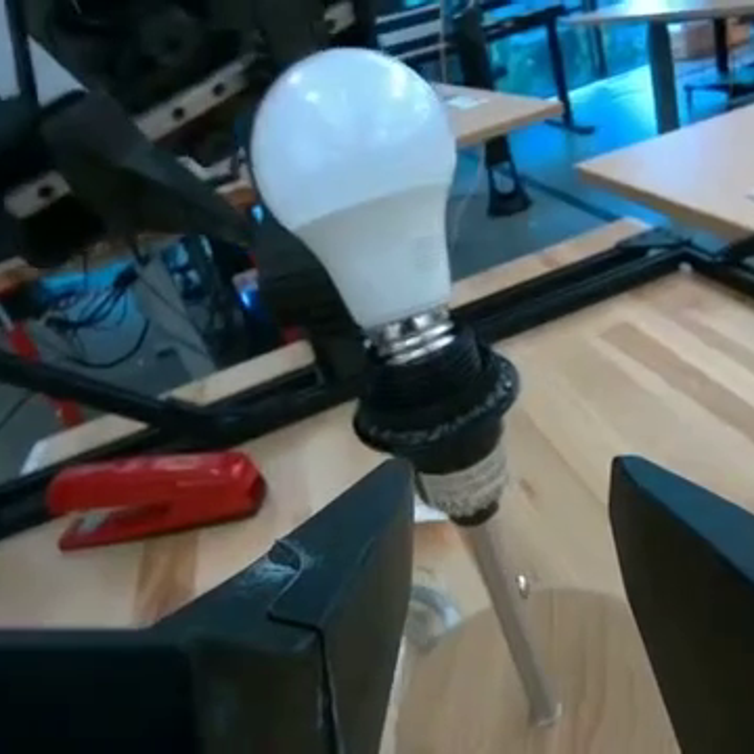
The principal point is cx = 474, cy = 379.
The camera defines the axes x right, y down, z forward. What's the position of the red stapler relative to it in cm?
(-25.5, 10.0, 53.4)
Tell me the x, y and z of the bulb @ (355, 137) as seen from the camera, in cm, with x right, y down, z forward.
(-2.9, -5.8, 17.1)
